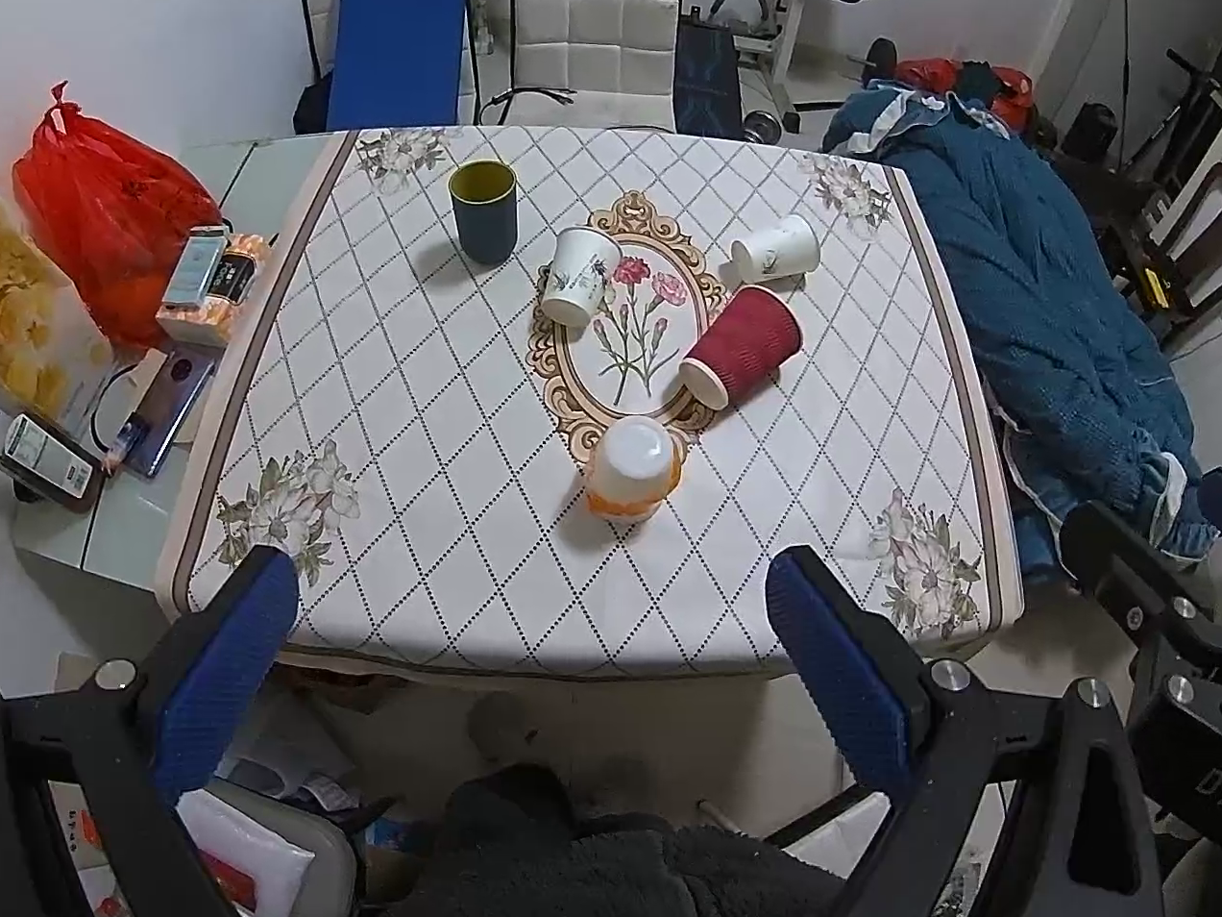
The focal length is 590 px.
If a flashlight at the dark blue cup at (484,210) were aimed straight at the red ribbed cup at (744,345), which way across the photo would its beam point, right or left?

right

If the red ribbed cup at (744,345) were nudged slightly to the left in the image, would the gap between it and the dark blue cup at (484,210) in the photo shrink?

yes

